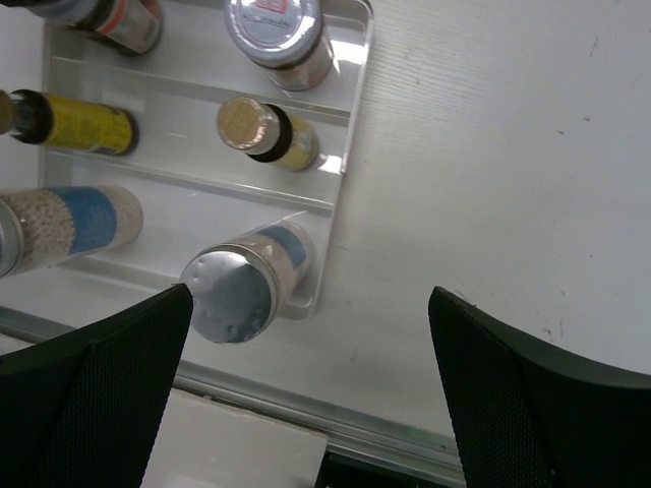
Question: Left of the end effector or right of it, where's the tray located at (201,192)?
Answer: Left

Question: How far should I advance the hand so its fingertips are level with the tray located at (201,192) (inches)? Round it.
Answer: 8 inches

